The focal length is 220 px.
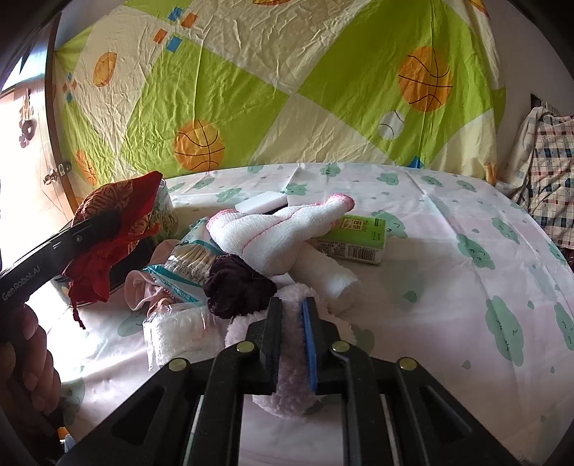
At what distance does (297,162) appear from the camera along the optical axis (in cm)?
48.8

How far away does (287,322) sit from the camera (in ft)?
0.348

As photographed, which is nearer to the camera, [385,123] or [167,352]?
[167,352]

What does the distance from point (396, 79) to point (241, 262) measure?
468 millimetres

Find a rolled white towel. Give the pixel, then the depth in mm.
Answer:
(280, 229), 151 mm

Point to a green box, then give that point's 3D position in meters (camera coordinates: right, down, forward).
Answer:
(355, 237), at (0.059, -0.009, 0.190)

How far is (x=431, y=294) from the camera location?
155mm

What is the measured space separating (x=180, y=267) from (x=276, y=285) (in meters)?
0.083

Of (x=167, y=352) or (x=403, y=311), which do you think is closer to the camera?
(x=167, y=352)

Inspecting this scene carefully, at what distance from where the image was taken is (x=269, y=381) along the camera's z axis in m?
0.064

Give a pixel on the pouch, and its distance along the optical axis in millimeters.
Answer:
(139, 202), 138 millimeters

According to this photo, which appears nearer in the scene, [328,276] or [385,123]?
[328,276]

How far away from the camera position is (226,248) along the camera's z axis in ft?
0.548

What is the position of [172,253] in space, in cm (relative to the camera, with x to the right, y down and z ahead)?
(-10.8, 0.6, 18.4)

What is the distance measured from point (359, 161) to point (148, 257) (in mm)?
448

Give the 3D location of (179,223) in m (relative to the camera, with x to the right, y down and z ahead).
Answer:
(-0.173, -0.037, 0.314)

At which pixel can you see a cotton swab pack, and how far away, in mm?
[187,262], 173 mm

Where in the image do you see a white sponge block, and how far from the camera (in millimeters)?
(262, 204), 242 millimeters

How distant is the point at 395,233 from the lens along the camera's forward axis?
9.08 inches

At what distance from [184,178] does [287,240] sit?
0.507 meters

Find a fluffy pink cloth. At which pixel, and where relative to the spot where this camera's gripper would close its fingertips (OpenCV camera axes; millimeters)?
(291,394), offset (0, 32, -43)

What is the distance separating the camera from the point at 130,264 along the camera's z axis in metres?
0.211

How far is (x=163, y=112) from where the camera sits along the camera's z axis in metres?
0.408
